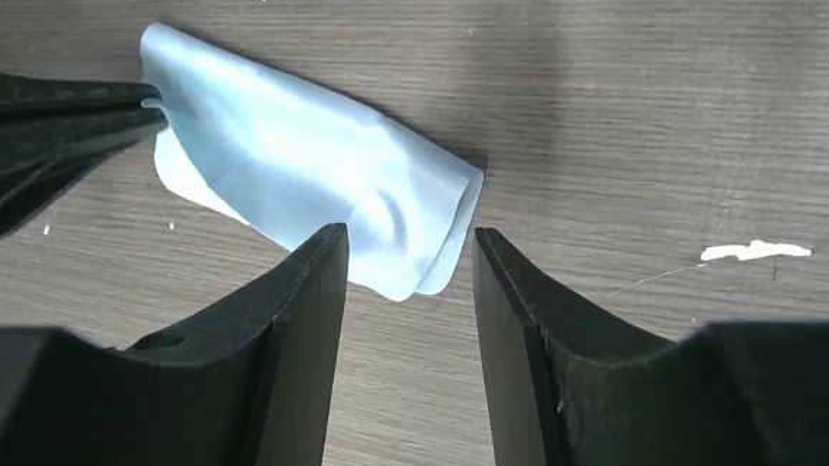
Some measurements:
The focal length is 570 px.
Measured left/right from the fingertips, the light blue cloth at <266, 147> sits 6 centimetres left.
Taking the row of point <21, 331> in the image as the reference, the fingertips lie above it.
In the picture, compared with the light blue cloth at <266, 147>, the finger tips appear lower.
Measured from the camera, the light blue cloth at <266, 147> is 22 centimetres away.
